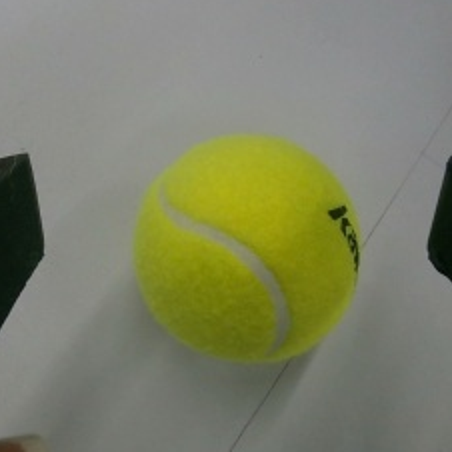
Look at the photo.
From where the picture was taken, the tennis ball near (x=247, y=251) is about 9.8 centimetres away.
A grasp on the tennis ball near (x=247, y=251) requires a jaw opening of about 5.7 centimetres.
